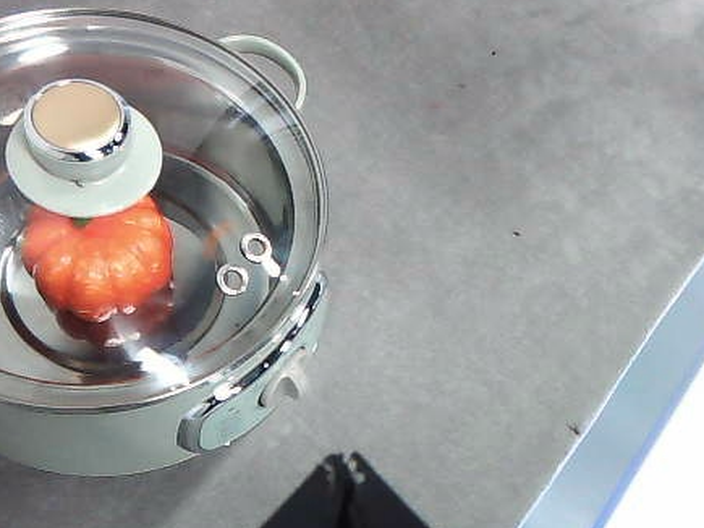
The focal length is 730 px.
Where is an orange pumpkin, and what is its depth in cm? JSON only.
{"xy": [96, 268], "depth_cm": 39.5}
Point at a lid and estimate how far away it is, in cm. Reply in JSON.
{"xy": [78, 203], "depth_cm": 34.4}
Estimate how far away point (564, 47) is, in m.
0.68
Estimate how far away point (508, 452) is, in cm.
50.6
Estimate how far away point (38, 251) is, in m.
0.40
